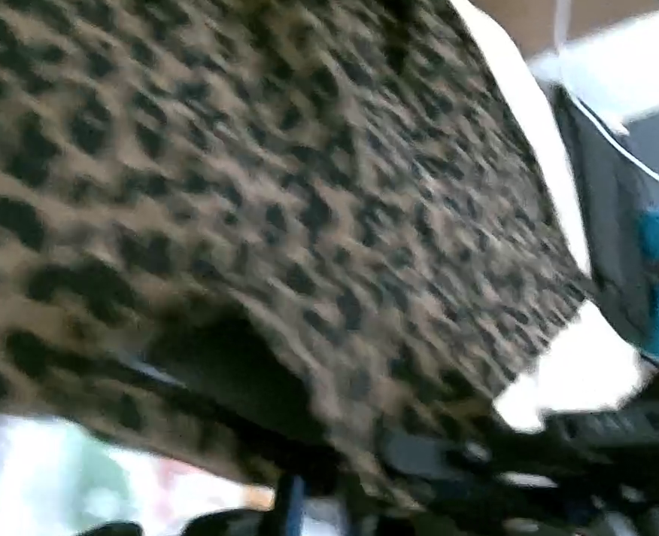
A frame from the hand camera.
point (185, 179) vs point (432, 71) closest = point (185, 179)
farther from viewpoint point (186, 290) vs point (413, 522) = point (186, 290)
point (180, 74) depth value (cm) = 23.2
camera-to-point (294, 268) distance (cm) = 24.3
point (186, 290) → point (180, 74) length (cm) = 9.9
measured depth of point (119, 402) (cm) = 17.4
